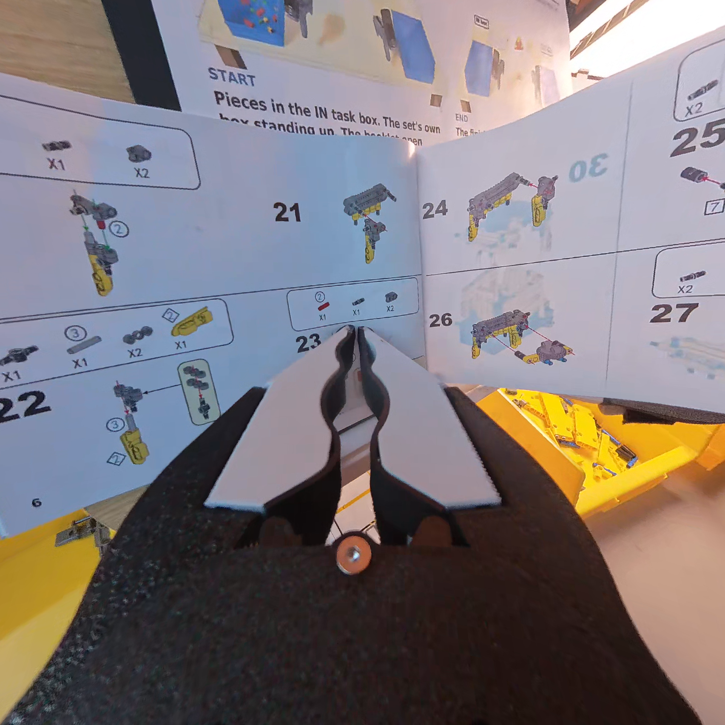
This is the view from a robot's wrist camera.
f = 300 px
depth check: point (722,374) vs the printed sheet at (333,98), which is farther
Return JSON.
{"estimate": "printed sheet at (333,98)"}
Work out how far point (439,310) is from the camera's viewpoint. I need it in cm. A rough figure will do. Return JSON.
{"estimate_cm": 16}
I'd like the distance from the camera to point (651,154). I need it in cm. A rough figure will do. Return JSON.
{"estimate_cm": 10}
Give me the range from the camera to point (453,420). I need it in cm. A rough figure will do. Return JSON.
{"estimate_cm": 9}
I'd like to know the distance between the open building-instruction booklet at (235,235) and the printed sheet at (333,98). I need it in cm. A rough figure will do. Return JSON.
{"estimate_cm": 7}
